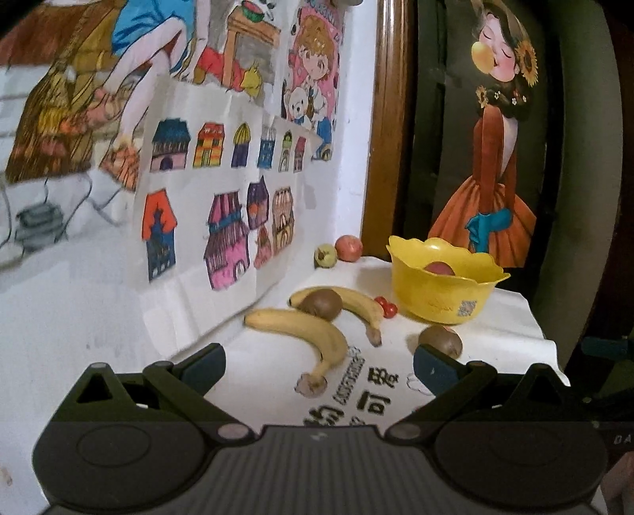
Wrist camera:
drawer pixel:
not found
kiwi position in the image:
x=321, y=303
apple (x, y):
x=349, y=248
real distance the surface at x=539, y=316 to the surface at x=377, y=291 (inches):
55.4
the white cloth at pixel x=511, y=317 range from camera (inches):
19.1
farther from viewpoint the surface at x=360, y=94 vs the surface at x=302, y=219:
surface at x=360, y=94
